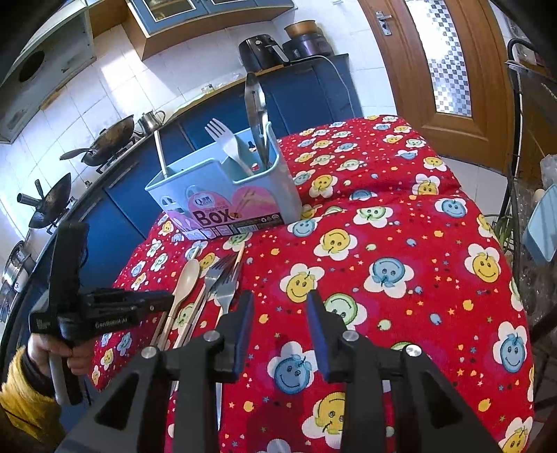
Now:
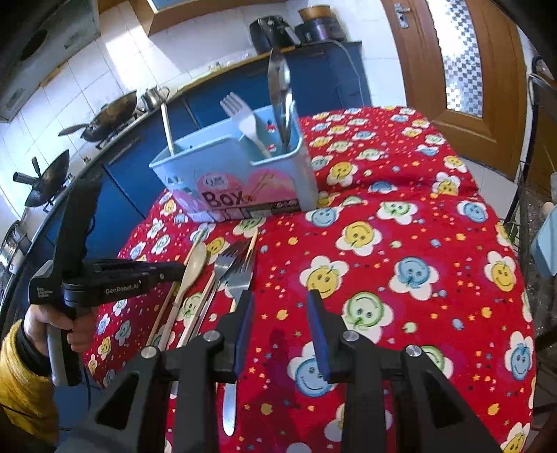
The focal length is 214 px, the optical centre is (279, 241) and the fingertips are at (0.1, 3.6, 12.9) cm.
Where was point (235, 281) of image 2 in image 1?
[222, 291]
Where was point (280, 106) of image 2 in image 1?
[258, 127]
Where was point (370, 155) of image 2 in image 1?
[350, 165]
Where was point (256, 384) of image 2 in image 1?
[240, 383]
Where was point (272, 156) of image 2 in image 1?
[253, 174]
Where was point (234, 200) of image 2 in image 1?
[222, 218]
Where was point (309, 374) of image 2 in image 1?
[287, 372]
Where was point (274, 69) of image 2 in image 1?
[250, 93]
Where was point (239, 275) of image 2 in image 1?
[226, 286]
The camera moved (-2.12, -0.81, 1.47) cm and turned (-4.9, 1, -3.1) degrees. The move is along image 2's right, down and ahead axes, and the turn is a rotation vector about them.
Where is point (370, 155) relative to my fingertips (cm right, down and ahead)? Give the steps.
In image 1: (350, 165)
Lens distortion: too large to triangulate
Estimated depth ~ 25.4 cm
Right of the camera ~ 12.3 cm
Down from the camera ~ -11.7 cm
From the fingertips = (right, down, depth) - fingertips = (12.3, -11.7, 25.4) - (0.1, 3.6, 12.9) = (12.2, -15.3, 12.5) cm
Would closing now pinch that exact spot? no
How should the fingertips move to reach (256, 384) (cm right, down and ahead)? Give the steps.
In image 1: (240, 383)
Lens distortion: noticeable, but triangulation still works here
With the camera's turn undone = (240, 383) rotated by (4.9, -1, 3.1) degrees = (231, 356)
Parallax in y = 356 - 384 = -28 px
Pixels from centre = 356 - 241 = 115 px
Depth = (focal length * move down - pixels from centre * move ahead) / parallax = (214 * (-0.81) - 115 * 1.47) / (-28) = (-173.34 - 169.05) / (-28) = -342.39 / (-28) = 12.2 cm
Right of the camera ~ -1.6 cm
Down from the camera ~ 9.7 cm
From the fingertips = (right, down, depth) - fingertips = (-1.6, 9.7, 12.2) - (0.1, 3.6, 12.9) = (-1.7, 6.1, -0.7) cm
Would closing now pinch that exact spot? no
